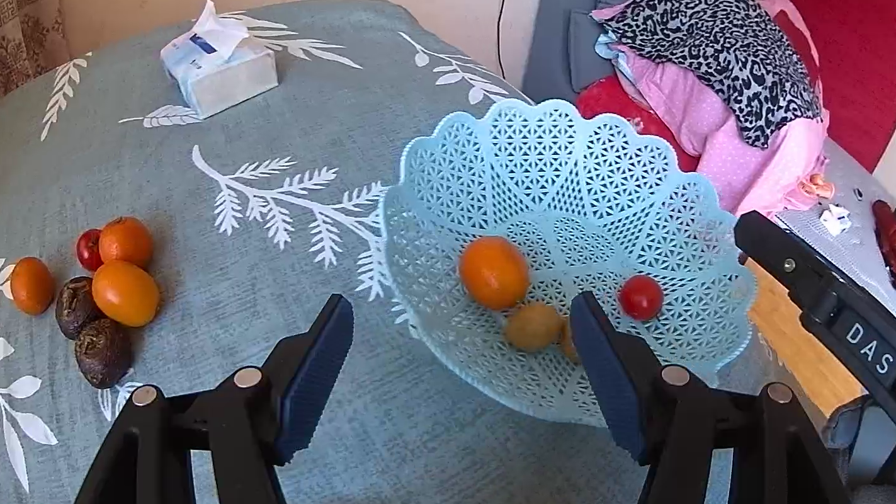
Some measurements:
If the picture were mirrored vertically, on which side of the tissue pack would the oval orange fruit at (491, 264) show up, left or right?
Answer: right
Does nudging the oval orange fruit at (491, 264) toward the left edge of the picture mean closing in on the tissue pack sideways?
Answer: yes
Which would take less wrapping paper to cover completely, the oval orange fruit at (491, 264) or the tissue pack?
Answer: the oval orange fruit
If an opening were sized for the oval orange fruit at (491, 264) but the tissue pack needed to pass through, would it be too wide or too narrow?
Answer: too narrow
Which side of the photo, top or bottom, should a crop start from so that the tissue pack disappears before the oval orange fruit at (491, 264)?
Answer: top
